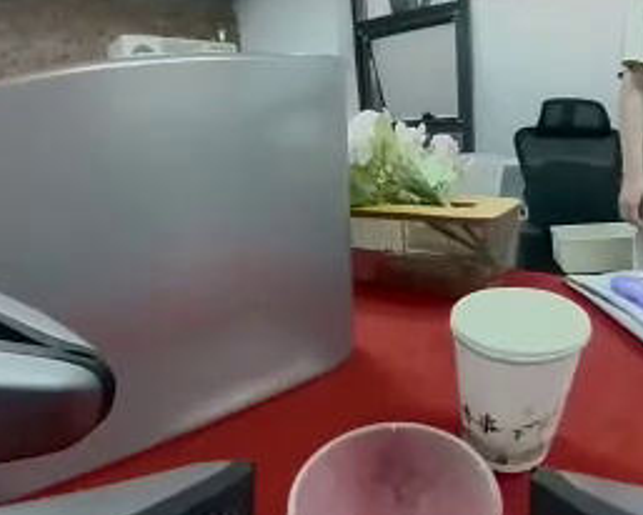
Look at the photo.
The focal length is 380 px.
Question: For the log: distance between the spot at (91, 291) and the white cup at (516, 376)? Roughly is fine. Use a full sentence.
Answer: Taking depth into account, the spot at (91, 291) and the white cup at (516, 376) are 221 millimeters apart.

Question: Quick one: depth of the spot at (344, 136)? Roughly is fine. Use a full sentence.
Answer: From the lens, the spot at (344, 136) is about 255 millimeters away.

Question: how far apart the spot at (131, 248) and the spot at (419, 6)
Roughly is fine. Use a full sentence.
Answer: The Euclidean distance from the spot at (131, 248) to the spot at (419, 6) measures 3118 millimeters.

